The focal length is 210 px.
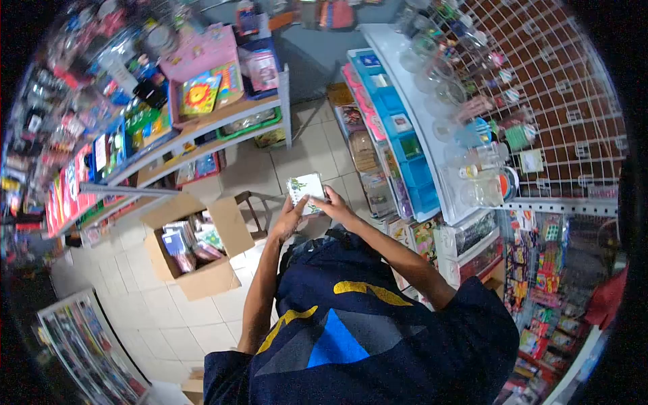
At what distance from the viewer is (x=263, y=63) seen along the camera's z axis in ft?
1.89

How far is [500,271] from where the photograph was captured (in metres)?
0.70

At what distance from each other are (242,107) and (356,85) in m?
0.64

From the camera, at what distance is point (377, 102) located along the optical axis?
0.77 metres

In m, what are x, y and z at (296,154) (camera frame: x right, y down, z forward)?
(-0.138, -0.340, 1.345)

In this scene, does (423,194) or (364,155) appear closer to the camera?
(423,194)

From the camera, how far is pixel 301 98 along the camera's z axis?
132.3 cm

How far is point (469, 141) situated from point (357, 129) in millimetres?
788

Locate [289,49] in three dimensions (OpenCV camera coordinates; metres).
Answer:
(-0.217, -1.201, 1.253)

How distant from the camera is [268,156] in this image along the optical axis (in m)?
1.32

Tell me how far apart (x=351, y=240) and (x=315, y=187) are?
0.544 feet

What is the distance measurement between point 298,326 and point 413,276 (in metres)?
0.26

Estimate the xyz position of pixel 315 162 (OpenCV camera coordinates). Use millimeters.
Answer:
(-11, -287, 1356)

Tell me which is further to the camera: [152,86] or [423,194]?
[423,194]

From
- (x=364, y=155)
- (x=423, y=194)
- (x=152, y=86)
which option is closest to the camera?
(x=152, y=86)

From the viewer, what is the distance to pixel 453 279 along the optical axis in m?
0.67

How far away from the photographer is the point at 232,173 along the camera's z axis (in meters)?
1.30

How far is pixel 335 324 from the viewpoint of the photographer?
0.26 m

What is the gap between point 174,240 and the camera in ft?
2.11

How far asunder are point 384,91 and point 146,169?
117.6cm

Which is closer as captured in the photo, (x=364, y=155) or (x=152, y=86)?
(x=152, y=86)

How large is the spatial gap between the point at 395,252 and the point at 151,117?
2.986ft

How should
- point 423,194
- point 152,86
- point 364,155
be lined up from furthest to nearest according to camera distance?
point 364,155
point 423,194
point 152,86
